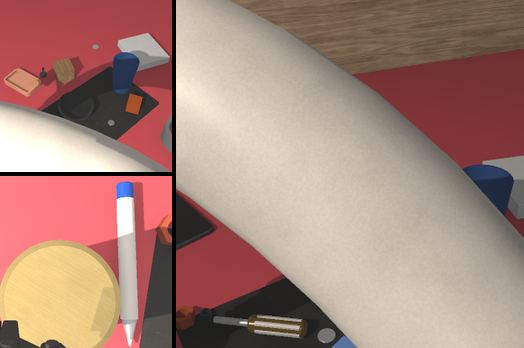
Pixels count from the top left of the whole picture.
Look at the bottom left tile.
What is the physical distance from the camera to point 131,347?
30.5 centimetres

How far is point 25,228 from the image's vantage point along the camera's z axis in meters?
0.302

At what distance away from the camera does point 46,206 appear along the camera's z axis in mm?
305

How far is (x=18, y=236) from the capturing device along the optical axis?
0.985 feet

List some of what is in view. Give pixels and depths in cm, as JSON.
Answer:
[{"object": "can", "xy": [61, 296], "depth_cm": 19.2}, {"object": "marker", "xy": [127, 257], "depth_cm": 29.5}]

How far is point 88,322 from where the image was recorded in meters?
0.192

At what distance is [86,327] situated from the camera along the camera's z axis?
0.192 meters

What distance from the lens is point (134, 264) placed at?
296 millimetres
